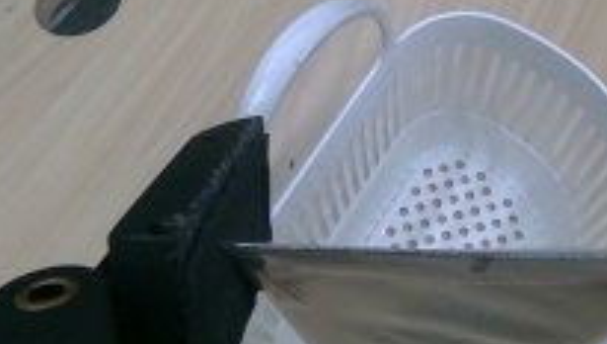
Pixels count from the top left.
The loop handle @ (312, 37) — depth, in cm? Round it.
It's roughly 18 cm from the lens.
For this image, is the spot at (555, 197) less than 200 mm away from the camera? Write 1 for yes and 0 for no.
0
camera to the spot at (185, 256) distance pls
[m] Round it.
Roughly 0.07 m from the viewpoint.
